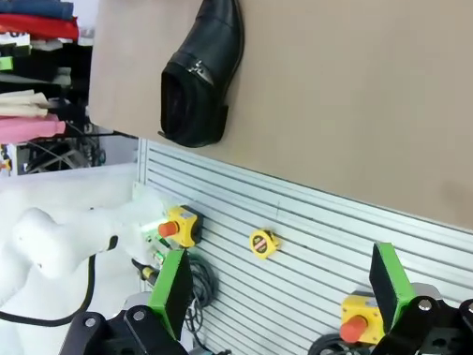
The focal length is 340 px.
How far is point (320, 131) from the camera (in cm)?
45.9
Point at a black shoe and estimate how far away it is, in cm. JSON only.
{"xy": [199, 72], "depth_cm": 48.6}
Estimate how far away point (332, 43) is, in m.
0.43
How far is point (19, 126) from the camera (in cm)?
136.7
